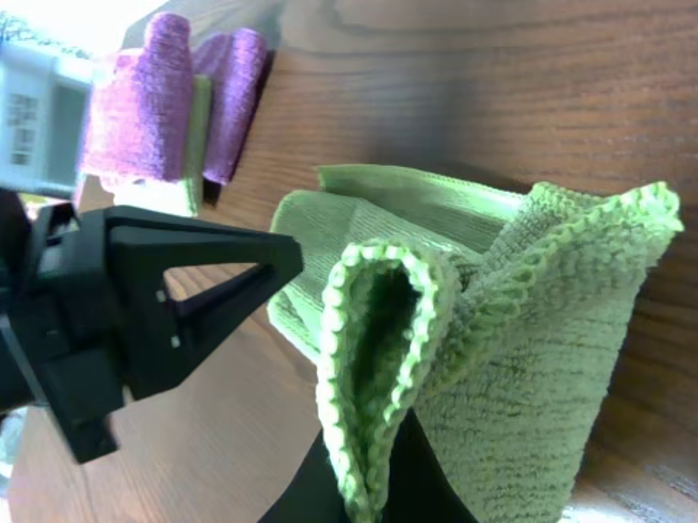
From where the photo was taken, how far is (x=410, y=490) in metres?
0.061

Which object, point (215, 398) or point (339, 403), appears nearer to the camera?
point (339, 403)

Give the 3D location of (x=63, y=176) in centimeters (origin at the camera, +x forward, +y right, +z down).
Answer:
(14.6, -8.7, -2.6)

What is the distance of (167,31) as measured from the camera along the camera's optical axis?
0.351 m

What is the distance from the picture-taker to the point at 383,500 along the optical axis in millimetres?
59

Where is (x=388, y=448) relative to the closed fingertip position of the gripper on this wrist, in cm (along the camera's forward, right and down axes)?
(-2.5, 0.2, -0.7)

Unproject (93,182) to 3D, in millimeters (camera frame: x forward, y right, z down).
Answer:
(751, -399, -124)

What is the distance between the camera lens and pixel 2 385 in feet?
0.528

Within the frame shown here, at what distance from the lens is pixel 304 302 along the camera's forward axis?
0.253 metres

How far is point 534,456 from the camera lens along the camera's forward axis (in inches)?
5.32

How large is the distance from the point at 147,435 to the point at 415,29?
0.397 meters

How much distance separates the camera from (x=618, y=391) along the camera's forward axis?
6.19 inches

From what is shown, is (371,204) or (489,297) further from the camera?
(371,204)

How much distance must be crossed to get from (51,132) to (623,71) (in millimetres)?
199

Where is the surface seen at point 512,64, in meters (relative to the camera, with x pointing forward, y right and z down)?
(0.214, 0.076, -0.091)

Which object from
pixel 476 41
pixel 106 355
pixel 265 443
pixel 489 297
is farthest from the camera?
pixel 265 443

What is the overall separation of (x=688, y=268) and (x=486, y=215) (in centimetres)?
7.8

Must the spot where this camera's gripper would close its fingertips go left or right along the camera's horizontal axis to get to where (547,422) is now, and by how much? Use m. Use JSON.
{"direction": "right", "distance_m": 0.055}

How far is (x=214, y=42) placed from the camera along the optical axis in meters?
0.414

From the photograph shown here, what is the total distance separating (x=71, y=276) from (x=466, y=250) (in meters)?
0.144

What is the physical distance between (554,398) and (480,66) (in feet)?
0.539

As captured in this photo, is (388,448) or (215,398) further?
(215,398)

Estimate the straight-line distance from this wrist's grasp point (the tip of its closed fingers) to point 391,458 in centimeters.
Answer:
2.6

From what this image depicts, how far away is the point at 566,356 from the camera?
0.450 ft

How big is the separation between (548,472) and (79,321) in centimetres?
14.8

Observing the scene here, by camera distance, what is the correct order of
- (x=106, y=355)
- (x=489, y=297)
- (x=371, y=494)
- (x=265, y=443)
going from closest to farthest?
(x=371, y=494) → (x=489, y=297) → (x=106, y=355) → (x=265, y=443)

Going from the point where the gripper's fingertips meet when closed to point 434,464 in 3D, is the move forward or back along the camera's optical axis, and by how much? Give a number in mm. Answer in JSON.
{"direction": "back", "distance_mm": 27}
